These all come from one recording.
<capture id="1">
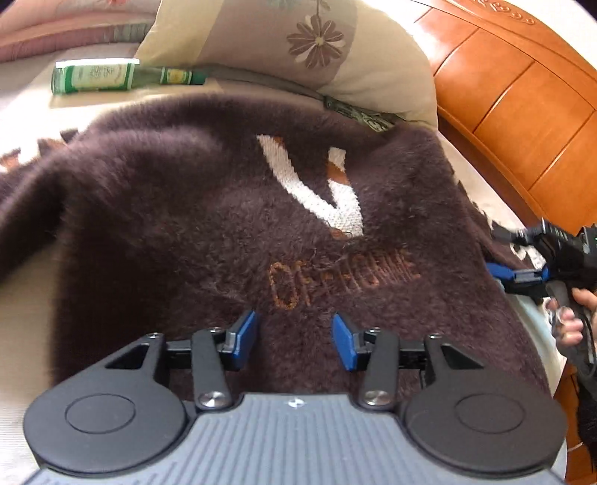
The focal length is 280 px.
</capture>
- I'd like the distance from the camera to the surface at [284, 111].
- 24.9 cm.
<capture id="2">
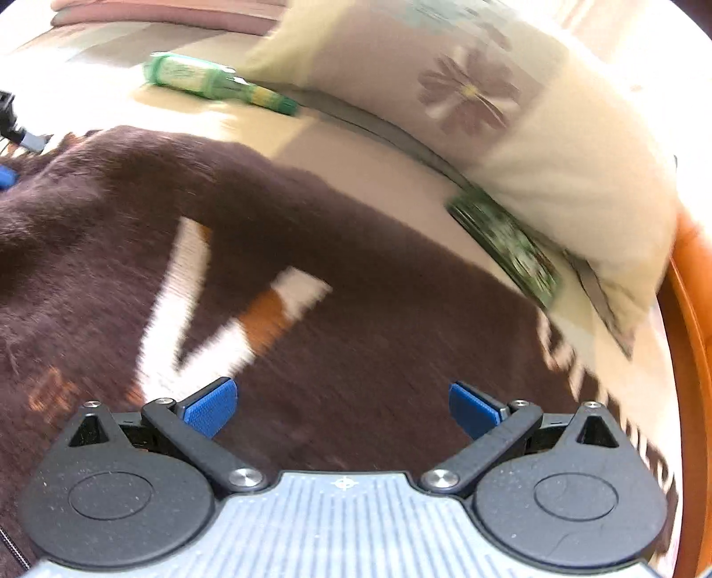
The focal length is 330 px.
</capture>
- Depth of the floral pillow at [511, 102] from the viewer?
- 26.4 cm or so.
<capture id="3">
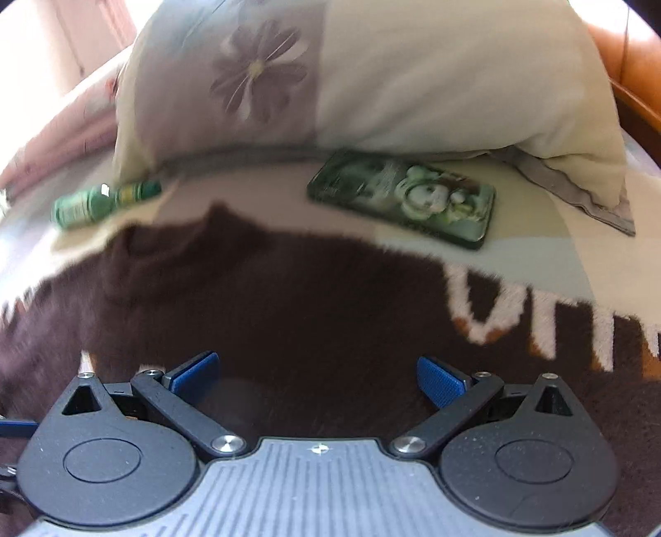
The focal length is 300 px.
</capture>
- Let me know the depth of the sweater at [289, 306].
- Approximately 17.3 cm.
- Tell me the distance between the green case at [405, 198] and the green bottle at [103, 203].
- Straight line: 37.2 cm.
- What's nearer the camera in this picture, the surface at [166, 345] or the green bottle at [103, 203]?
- I'd say the surface at [166, 345].
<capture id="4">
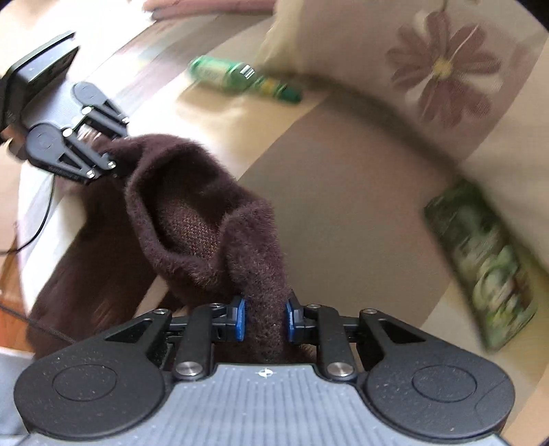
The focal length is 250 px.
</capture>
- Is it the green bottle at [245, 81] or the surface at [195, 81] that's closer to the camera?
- Pretty sure it's the green bottle at [245, 81].
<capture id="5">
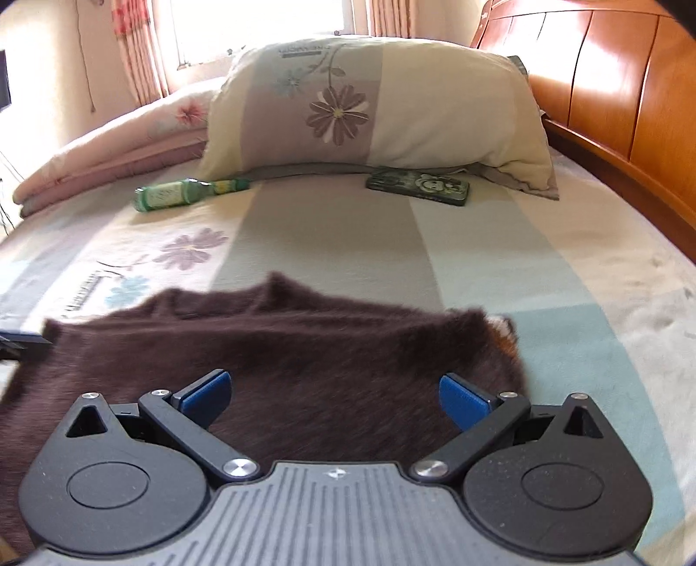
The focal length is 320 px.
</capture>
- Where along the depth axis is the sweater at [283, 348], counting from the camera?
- It's 20.0 cm away.
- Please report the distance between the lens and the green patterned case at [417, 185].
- Estimated at 45.2 cm.
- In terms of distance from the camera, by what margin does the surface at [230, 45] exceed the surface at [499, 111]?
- Just about 141.0 cm.
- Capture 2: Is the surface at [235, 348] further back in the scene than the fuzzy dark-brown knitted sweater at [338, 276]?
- No
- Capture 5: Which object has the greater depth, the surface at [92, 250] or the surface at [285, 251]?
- I'd go with the surface at [92, 250].
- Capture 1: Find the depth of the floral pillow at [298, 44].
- The depth is 37.5 cm.
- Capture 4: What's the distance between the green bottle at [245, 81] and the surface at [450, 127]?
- Close to 28.3 cm.
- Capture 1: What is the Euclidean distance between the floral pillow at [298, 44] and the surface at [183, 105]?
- roughly 30.4 cm
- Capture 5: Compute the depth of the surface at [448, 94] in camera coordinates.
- Depth: 42.4 cm.
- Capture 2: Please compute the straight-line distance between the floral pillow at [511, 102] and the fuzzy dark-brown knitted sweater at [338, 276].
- Just about 26.7 cm.
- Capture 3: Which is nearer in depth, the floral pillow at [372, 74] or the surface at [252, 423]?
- It looks like the surface at [252, 423] is nearer.
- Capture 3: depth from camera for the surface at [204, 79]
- Approximately 23.3 cm.
